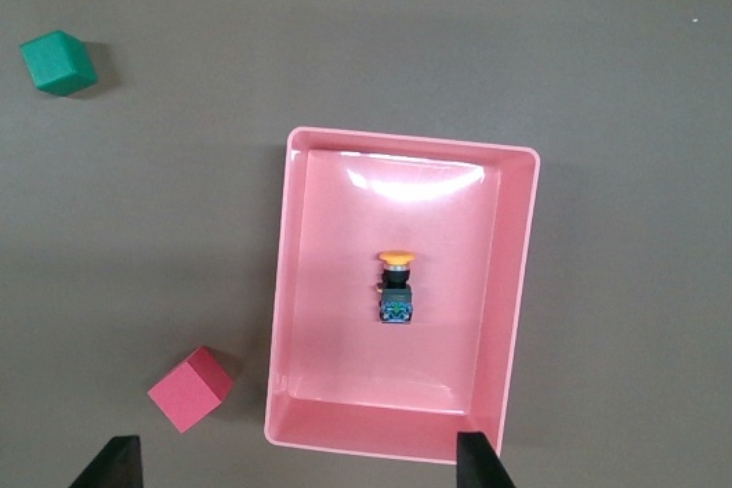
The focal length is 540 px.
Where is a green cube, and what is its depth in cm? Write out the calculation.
Pixel: (57, 58)
Edge pixels: (47, 34), (70, 93)
Apparent span = √((70 − 47)² + (93 − 34)²) = 63 px
Actual span ≈ 6.4 cm
Distance from the camera = focal length × actual span / apparent span = 540 × 6.4 / 63 = 54.9 cm
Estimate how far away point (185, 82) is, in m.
0.605
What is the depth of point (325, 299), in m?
0.626
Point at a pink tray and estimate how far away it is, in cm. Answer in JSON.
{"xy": [361, 385], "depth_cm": 63.6}
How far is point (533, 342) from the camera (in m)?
0.619
